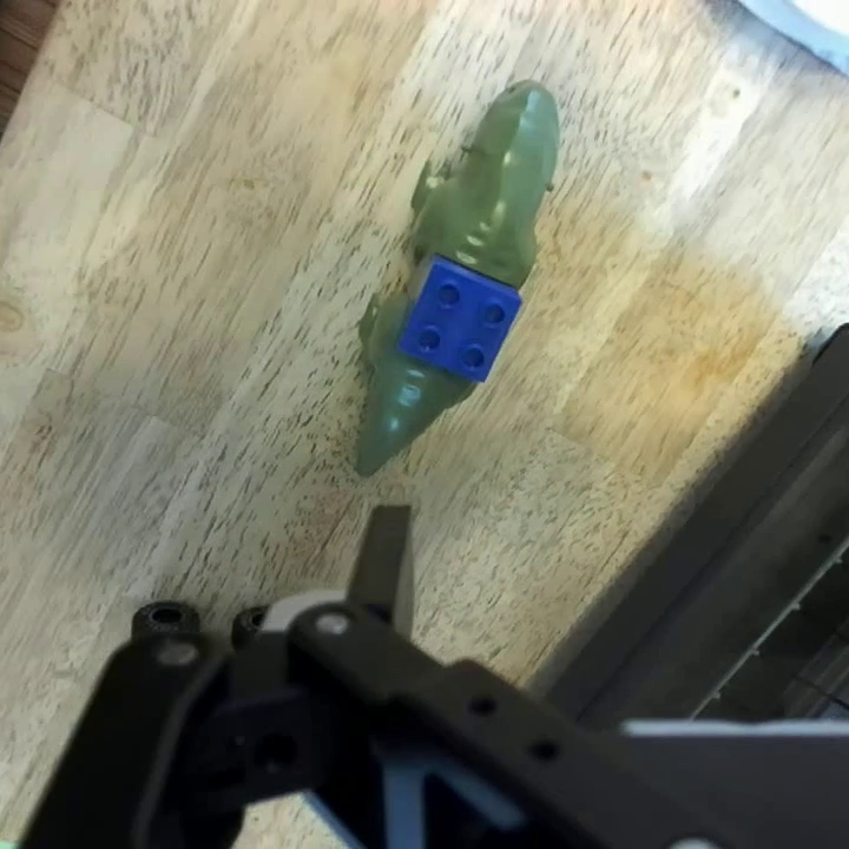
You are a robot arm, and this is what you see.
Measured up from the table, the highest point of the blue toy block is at 3 inches.
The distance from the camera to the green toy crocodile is 12 inches.
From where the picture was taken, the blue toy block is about 11 inches away.
